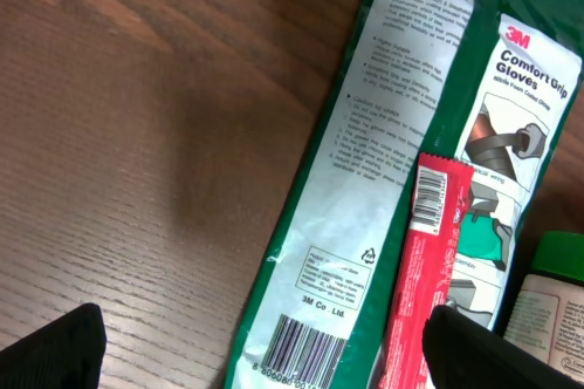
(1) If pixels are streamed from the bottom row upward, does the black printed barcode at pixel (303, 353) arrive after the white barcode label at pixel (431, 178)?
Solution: no
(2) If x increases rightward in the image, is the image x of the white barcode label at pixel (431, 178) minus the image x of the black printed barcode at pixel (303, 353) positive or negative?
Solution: positive
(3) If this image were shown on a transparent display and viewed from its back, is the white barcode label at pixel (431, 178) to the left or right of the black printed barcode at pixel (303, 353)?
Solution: left
